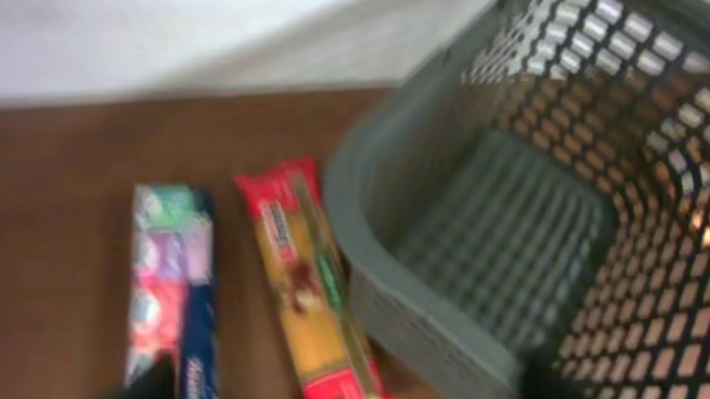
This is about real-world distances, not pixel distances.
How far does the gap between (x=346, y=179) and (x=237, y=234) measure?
307mm

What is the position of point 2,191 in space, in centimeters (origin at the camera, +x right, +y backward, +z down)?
(-39.9, -51.3, -0.9)

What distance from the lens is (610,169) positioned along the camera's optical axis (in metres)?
0.565

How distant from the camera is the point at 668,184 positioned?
1.675 feet

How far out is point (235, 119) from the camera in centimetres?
60.5

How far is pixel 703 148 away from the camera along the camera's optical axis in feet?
1.528

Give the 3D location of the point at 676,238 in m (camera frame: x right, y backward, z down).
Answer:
(0.338, -0.439, 0.041)

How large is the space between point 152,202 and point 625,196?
57.9 cm

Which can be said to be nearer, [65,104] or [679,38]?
[679,38]

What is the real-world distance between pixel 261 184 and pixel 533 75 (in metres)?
0.362

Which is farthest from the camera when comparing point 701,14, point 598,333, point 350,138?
point 598,333

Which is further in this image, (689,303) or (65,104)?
(65,104)

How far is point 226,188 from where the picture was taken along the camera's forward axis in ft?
1.815

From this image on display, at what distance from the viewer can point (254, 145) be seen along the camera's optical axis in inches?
23.25

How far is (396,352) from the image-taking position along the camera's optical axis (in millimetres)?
433

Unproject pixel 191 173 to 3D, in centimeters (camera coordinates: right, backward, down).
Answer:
(-20.3, -55.7, -3.1)

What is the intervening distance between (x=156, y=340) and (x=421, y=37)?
1.621 ft

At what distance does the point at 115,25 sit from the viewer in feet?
1.668

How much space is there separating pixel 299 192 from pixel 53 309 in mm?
281

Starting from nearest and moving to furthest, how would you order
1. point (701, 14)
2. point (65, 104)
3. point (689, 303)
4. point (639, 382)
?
1. point (639, 382)
2. point (689, 303)
3. point (701, 14)
4. point (65, 104)

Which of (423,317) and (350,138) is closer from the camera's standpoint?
(423,317)

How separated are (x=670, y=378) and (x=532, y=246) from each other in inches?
9.74

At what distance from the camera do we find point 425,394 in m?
0.467
